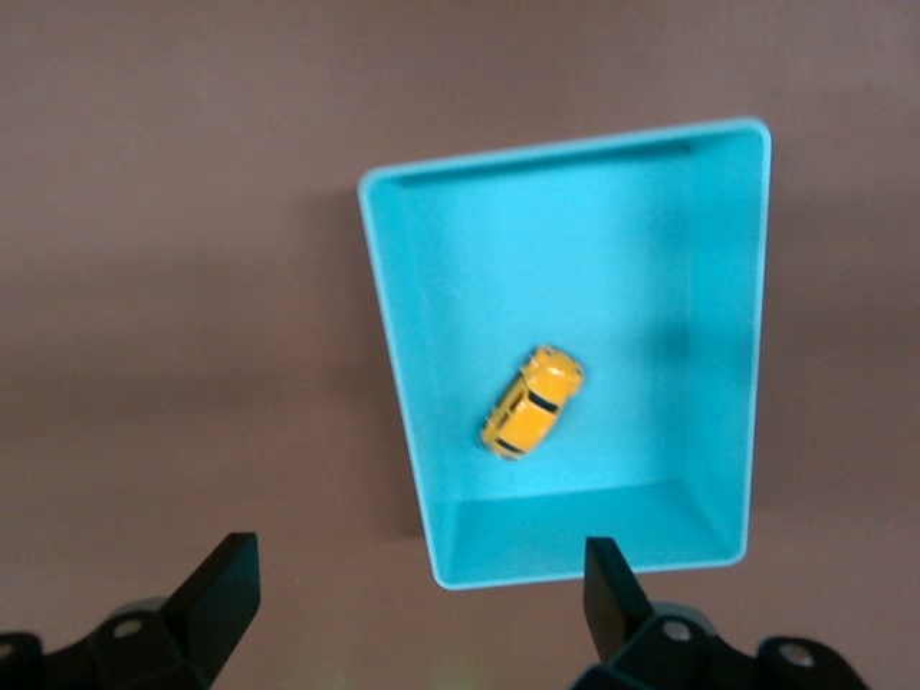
How much is the distance from the yellow beetle car located at (551, 377) to the turquoise bin located at (611, 250) in metres? Reply in plain English.
Straight line: 0.113 m.
How wide do my fingers need to spread to hold the yellow beetle car located at (551, 377) in metres? Reply in plain English.
0.046 m, roughly.
Depth reading at the yellow beetle car located at (551, 377) in metres? Reply in plain English.
0.458 m.
